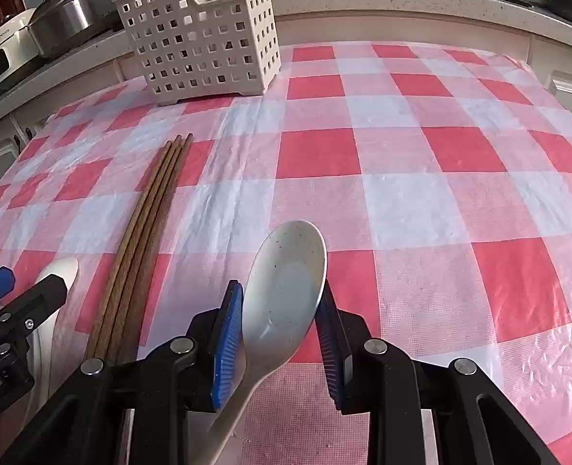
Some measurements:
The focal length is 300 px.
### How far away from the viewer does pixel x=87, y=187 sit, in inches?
9.1

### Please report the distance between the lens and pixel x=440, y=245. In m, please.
0.145

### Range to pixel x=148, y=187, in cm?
20.6

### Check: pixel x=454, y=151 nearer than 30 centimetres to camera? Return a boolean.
True

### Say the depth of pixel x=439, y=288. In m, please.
0.130

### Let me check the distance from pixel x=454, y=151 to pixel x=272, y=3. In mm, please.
316

